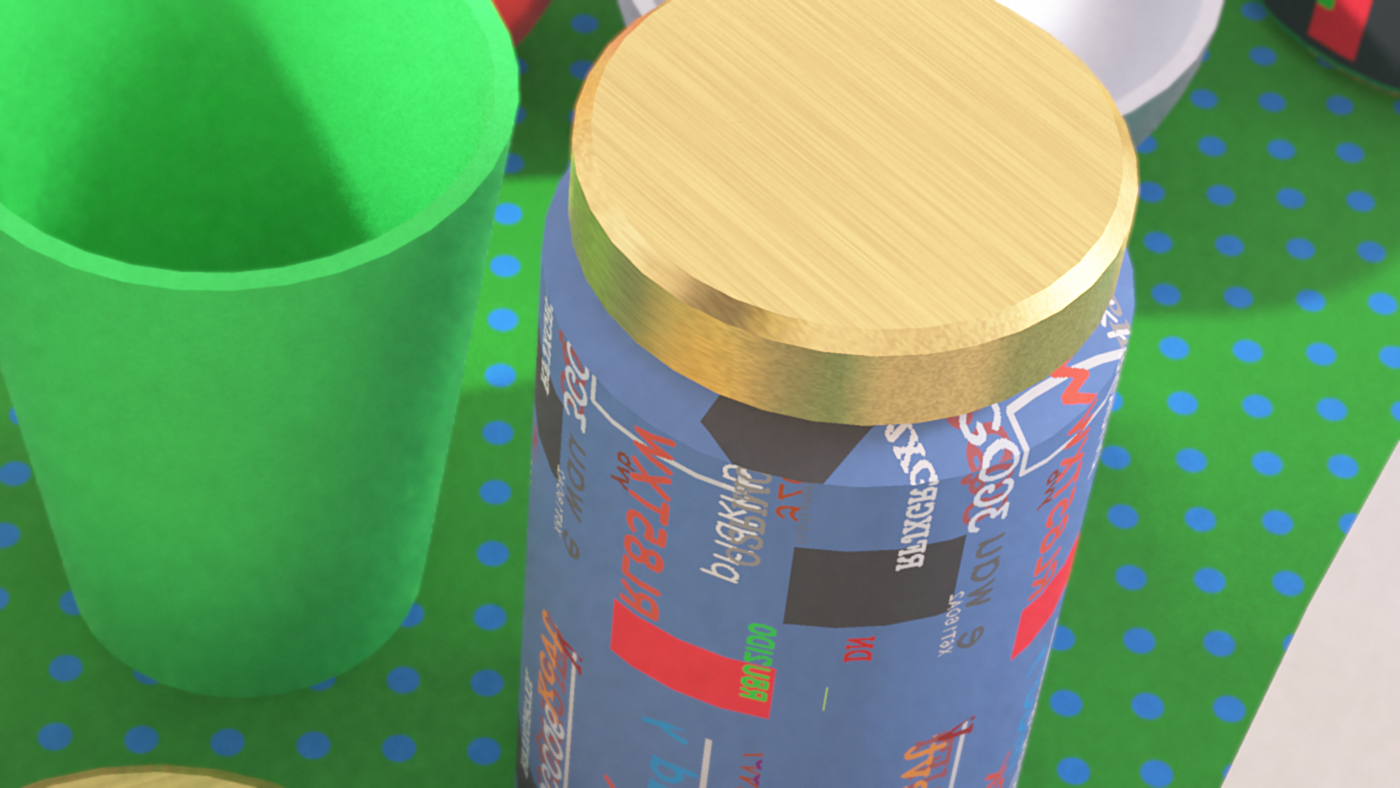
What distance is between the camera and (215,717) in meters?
0.455

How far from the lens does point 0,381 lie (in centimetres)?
49.5

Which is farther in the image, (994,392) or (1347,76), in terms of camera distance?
(1347,76)

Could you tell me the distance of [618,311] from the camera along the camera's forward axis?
348 millimetres

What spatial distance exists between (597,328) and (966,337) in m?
0.044

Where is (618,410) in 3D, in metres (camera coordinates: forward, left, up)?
(0.352, 0.009, -0.002)

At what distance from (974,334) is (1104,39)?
223 mm

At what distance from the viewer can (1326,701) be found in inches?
8.44

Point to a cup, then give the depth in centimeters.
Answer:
(256,392), 39.7 centimeters

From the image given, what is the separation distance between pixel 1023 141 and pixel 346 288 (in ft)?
0.285

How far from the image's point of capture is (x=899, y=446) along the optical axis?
13.59 inches

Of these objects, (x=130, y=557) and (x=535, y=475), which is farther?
(x=130, y=557)

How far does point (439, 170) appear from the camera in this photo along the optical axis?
438 mm

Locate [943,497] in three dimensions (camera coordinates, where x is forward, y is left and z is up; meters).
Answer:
(0.349, -0.027, -0.011)

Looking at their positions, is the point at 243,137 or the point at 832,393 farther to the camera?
the point at 243,137

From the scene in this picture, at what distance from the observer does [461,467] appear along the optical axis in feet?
1.609

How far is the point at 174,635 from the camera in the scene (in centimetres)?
44.6

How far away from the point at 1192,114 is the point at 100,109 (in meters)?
0.207
